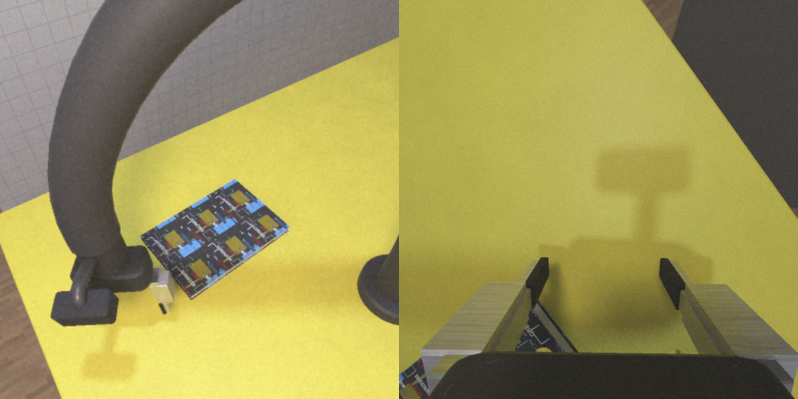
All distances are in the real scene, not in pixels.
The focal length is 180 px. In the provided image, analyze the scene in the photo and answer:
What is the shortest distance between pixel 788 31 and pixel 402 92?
487 millimetres

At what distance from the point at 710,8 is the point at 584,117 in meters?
0.455

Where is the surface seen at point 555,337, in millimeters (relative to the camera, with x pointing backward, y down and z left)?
(-135, 103, 31)

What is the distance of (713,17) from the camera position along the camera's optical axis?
36.0cm

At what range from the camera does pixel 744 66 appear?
1.203 feet

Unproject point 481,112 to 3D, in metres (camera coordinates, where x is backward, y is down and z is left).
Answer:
(-0.135, -0.064, 0.087)

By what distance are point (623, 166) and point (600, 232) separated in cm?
4.9

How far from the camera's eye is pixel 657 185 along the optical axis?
0.389ft

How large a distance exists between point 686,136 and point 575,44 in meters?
0.094

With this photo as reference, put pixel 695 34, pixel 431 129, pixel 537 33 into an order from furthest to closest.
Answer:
pixel 695 34, pixel 431 129, pixel 537 33

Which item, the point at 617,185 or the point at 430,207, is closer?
the point at 617,185

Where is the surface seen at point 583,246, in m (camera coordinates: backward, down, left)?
(-0.131, 0.034, 0.011)

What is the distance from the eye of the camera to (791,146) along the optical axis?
383 millimetres

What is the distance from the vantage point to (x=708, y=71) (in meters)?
0.459

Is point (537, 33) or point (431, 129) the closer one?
point (537, 33)

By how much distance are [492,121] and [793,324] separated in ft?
0.792

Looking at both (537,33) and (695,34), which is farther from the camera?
(695,34)

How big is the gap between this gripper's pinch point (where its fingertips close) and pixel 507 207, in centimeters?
8.5

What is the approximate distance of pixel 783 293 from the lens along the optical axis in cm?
11.2

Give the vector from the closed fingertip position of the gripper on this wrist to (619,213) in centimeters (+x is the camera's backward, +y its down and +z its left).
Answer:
(-0.8, -3.4, -1.1)

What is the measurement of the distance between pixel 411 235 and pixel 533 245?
0.115 m

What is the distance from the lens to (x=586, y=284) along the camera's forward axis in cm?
13.4

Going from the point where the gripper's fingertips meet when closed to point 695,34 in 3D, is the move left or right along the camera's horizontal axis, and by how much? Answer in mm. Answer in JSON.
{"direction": "right", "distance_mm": 223}

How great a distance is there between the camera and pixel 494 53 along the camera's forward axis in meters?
0.129

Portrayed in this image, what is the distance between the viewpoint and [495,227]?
0.142 m

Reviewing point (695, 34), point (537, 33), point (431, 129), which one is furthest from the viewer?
point (695, 34)
